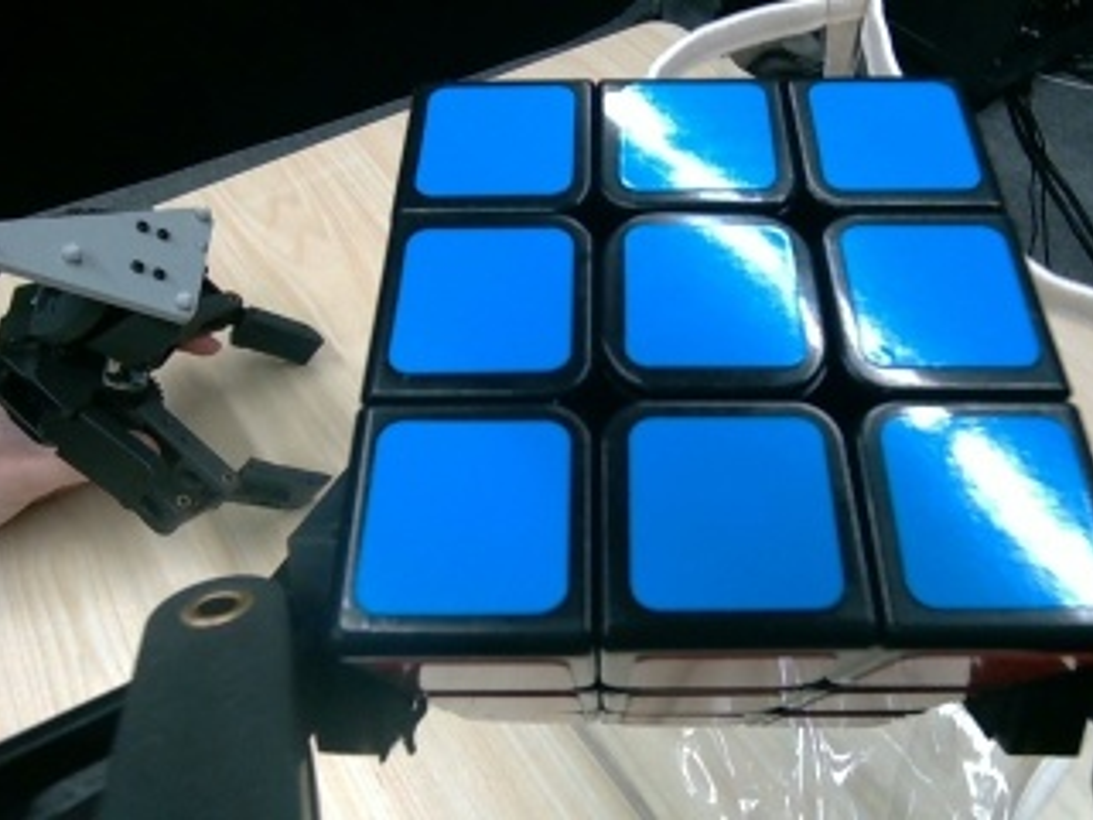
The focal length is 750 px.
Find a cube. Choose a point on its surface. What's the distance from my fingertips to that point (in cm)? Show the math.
Where the fingertips would meet: at (665, 453), depth ≈ 11.2 cm
Cube: at (705, 367), depth ≈ 7.2 cm
Forward = object depth - fingertip depth = 7.2 - 11.2 = -4.0 cm
Right of the fingertips ≈ 0.1 cm
Down from the fingertips ≈ -1.1 cm
Straight-line distance = sqrt(forward^2 + right^2 + down^2) = sqrt((-4.0)^2 + 0.1^2 + (-1.1)^2) = 4.1 cm
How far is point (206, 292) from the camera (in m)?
0.362
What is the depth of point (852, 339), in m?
0.073
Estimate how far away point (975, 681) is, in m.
0.072
